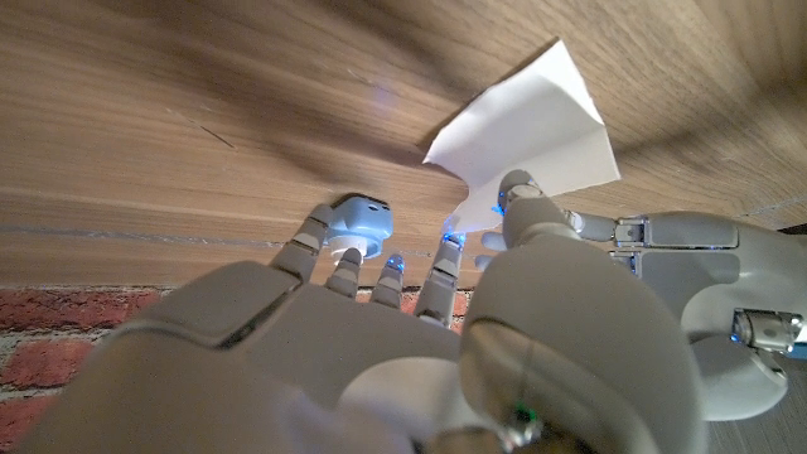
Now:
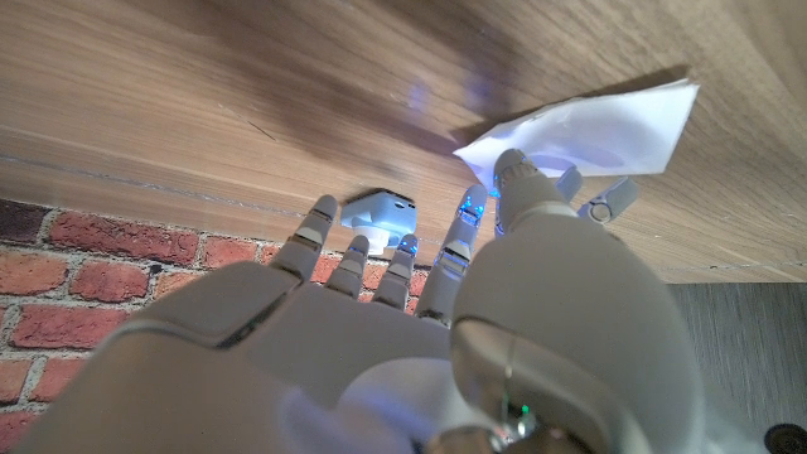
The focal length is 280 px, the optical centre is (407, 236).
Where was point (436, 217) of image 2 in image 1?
[413, 221]
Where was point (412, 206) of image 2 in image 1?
[387, 208]
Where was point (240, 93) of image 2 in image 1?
[189, 91]
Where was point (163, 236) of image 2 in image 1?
[117, 300]
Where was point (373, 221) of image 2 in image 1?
[349, 228]
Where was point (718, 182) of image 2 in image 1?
[664, 131]
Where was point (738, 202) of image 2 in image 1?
[684, 152]
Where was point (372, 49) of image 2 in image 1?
[324, 15]
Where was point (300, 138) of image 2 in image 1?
[261, 140]
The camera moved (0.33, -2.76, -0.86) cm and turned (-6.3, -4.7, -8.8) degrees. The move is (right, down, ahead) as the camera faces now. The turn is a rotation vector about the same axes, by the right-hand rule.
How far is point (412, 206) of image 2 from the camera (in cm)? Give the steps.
Same point in image 1: (387, 208)
Lens distortion: small
Without the rotation = (387, 208) rotated by (6.3, 4.7, 8.8) degrees = (417, 176)
Disparity in y = 176 - 206 = -30 px
Pixels from centre = 176 - 236 = -60 px
Depth = (focal length · move down - pixels from centre · move ahead) / disparity = (280 · (-2.76) - (-60) · (-0.86)) / (-30) = (-772.8 - 51.6) / (-30) = -824.4 / (-30) = 27.5 cm
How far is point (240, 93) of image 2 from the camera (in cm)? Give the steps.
Same point in image 1: (189, 91)
Lens distortion: small, but non-square pixels can throw off triangulation
Depth ≈ 14.6 cm
